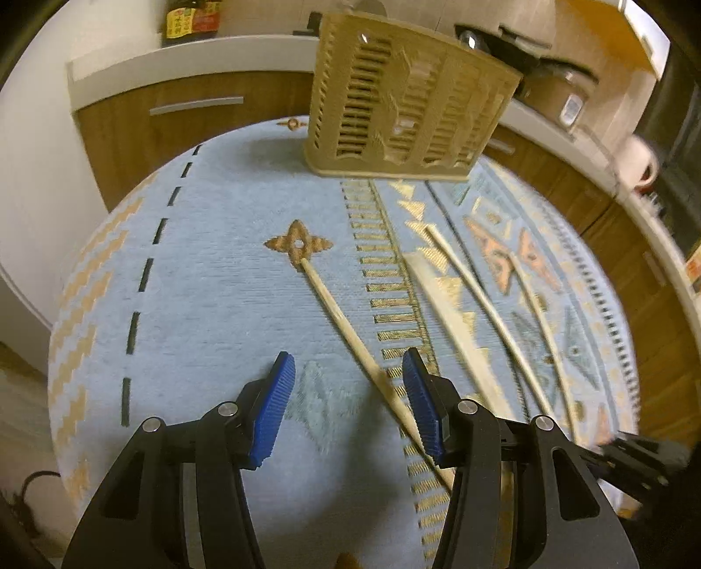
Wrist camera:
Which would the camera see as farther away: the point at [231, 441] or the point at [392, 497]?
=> point at [392, 497]
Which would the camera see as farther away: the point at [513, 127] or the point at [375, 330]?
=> point at [513, 127]
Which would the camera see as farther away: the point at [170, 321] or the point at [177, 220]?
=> point at [177, 220]
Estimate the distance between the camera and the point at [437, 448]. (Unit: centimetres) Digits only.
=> 6.5
